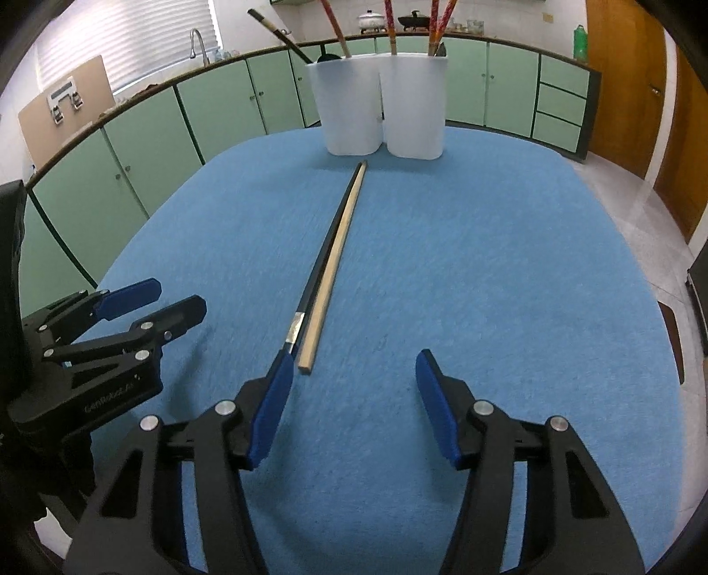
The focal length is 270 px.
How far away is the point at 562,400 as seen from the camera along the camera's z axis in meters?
0.102

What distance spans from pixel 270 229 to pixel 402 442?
187 mm

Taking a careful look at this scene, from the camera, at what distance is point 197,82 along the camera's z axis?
91.0cm

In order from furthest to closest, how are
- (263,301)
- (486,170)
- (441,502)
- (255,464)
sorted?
(486,170), (263,301), (441,502), (255,464)

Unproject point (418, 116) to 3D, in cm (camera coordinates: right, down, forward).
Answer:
(6.5, -17.5, 23.1)

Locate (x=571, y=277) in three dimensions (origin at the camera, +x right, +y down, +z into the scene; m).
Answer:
(0.155, -0.008, 0.149)

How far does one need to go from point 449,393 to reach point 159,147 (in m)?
1.488

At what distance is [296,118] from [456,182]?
1.907m

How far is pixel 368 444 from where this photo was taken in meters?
0.108

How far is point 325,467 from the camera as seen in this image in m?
0.103

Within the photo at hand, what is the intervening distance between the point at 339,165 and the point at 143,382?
27.4cm

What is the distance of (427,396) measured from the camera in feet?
0.329

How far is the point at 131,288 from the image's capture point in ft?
0.471

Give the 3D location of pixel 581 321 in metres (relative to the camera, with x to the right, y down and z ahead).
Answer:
(0.145, 0.021, 0.127)

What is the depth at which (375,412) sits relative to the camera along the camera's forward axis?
118 millimetres

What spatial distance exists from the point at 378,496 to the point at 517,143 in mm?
430

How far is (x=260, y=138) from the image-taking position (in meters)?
0.409

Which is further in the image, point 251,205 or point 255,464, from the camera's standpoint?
point 251,205

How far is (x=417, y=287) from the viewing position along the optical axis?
0.161 metres

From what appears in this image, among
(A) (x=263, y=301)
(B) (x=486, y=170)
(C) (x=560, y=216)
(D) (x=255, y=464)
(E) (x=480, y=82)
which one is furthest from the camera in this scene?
(E) (x=480, y=82)

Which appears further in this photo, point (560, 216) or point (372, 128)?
point (372, 128)

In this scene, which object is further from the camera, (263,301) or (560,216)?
(560,216)

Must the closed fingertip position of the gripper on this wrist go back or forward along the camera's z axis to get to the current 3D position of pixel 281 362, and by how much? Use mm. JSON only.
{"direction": "back", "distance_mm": 26}

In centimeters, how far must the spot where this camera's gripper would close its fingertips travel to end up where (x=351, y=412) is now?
2.4

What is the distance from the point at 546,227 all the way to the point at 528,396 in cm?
15.1

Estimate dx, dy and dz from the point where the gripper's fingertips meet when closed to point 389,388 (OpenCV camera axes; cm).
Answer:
(1.5, 1.1, -0.4)

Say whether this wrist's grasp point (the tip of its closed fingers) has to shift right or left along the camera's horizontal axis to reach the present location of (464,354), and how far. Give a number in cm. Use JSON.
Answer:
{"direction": "right", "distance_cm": 5.6}
